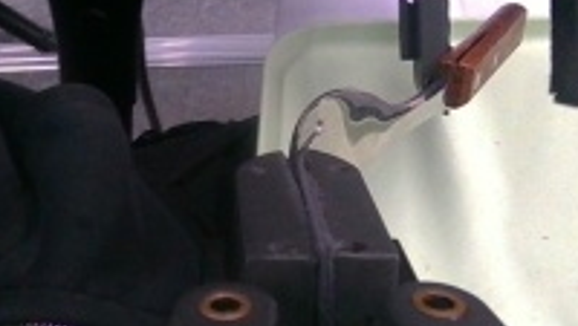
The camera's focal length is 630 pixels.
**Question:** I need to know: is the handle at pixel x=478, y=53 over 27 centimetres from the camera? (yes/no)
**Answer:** No

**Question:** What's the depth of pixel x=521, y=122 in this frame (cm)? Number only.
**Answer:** 30.3

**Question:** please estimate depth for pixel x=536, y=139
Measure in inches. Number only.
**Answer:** 11.6

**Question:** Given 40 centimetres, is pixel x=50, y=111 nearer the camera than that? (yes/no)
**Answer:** Yes

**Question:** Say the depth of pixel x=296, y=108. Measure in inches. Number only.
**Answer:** 12.4

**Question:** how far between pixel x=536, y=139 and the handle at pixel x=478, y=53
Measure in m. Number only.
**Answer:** 0.114

